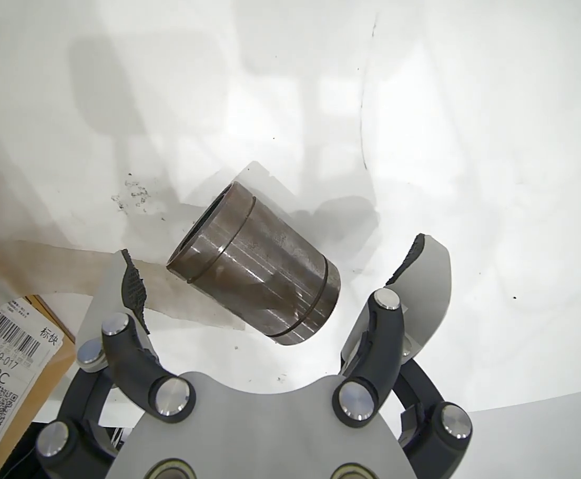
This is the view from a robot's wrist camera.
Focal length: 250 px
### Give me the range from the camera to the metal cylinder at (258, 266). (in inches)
4.0 in

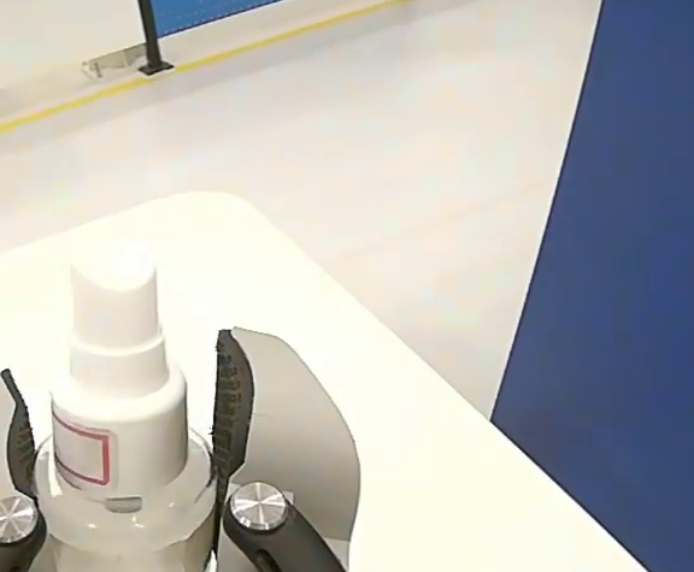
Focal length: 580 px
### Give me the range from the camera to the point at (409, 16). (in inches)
120.8 in

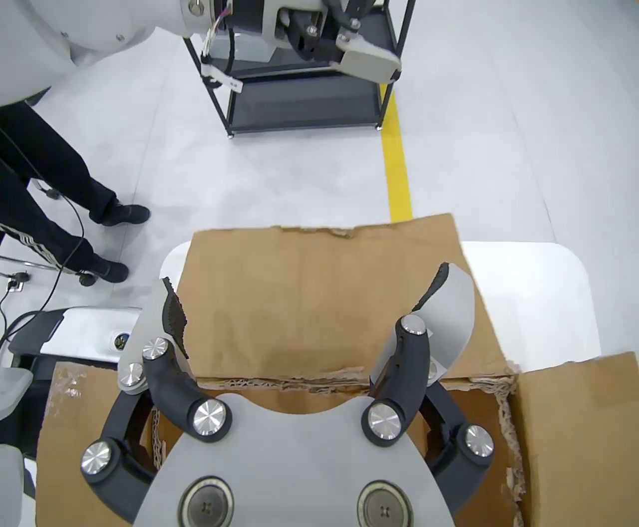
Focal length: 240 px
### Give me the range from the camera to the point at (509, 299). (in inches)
11.3 in

